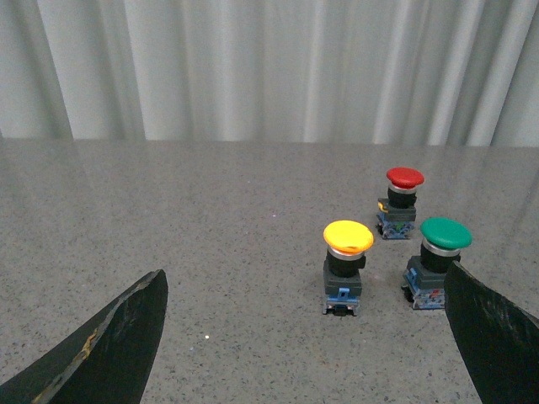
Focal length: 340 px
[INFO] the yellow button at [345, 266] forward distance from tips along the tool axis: 13.1 centimetres.
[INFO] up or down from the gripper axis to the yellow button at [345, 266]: Down.
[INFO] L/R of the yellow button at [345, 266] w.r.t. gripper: Right.
